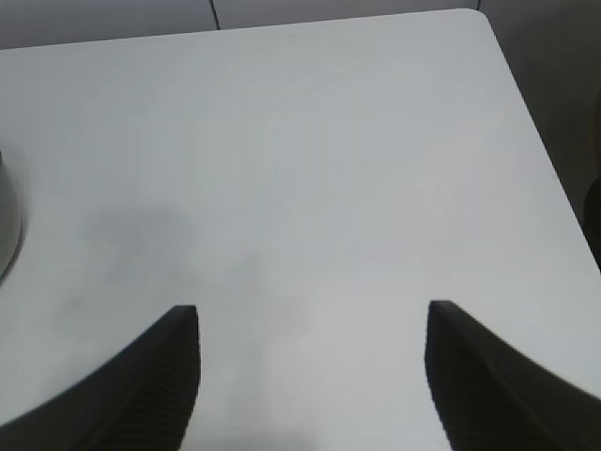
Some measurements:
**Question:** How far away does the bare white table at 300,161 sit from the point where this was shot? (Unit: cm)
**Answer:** 46.5 centimeters.

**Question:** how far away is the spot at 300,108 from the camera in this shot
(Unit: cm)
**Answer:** 50.8 centimeters.

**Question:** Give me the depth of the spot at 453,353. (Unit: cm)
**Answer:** 10.3 centimeters.

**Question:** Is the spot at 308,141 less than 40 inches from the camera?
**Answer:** Yes.

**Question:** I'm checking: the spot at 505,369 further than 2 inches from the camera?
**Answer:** Yes.

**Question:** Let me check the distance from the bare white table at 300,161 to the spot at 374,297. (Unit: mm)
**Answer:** 158 millimeters.

